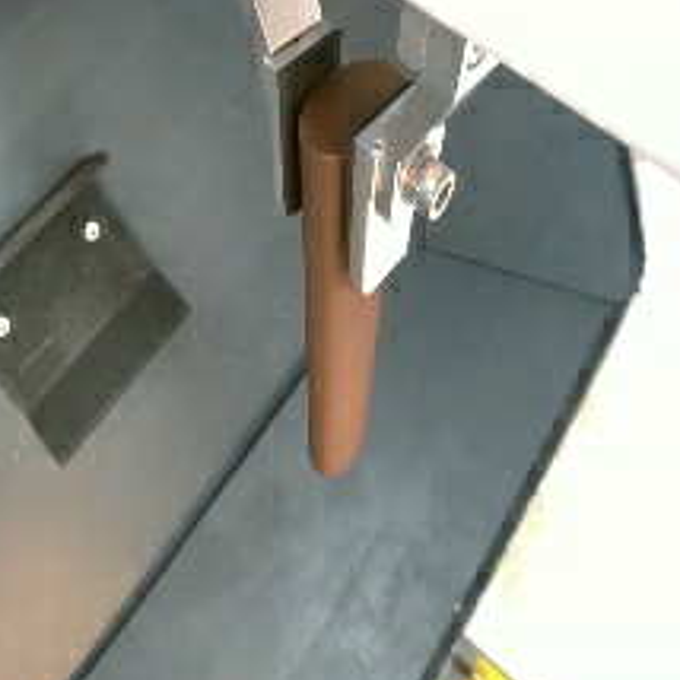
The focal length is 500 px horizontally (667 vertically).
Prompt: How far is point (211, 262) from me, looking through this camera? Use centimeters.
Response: Approximately 40.7 centimeters.

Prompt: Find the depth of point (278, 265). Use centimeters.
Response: Approximately 44.6 centimeters.

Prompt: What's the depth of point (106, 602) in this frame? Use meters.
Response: Approximately 0.392 meters.

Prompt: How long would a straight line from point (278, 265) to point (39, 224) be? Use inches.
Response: Approximately 8.1 inches.

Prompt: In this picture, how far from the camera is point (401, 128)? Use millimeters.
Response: Approximately 111 millimeters.

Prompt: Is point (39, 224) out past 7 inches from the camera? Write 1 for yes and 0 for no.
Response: 1

